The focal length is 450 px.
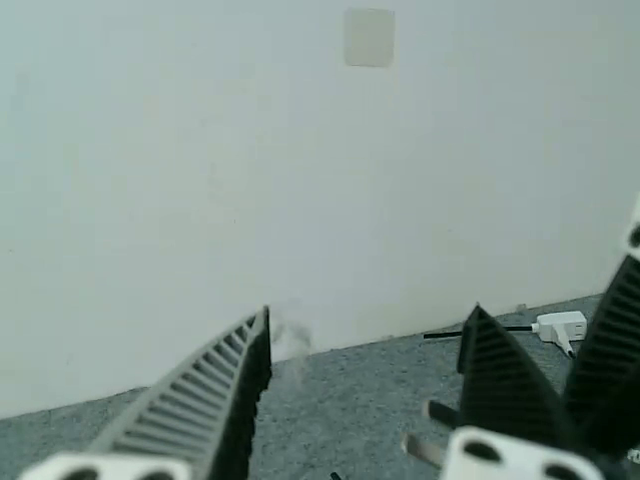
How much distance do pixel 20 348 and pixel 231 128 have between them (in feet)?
1.038

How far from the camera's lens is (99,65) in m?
0.429

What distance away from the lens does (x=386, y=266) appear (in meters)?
0.562

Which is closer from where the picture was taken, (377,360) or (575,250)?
(377,360)

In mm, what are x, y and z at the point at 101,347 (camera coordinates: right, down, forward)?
(-236, 116, 490)

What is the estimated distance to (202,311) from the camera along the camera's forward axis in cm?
51.1

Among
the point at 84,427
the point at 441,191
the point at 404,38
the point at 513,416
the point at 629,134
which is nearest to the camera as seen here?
the point at 513,416

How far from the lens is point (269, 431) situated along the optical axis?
42.5 cm

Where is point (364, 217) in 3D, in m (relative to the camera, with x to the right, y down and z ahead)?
(0.053, -0.026, 0.539)

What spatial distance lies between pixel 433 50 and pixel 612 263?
413mm

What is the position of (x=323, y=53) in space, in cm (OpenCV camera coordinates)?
(0.3, -19.8, 48.2)

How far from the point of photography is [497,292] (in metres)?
0.616

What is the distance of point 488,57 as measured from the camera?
53.3cm

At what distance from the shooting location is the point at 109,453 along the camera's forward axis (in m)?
0.073

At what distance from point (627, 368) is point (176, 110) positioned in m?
0.437

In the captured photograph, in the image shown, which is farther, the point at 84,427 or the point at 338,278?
the point at 338,278

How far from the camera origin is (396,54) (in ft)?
1.652

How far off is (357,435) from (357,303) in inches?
7.04

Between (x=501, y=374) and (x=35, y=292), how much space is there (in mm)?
485

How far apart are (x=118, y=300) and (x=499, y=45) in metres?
0.518

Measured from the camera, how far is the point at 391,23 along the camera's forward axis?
49.3 cm

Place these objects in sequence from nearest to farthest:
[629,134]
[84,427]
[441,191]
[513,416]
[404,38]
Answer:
[513,416], [84,427], [404,38], [441,191], [629,134]
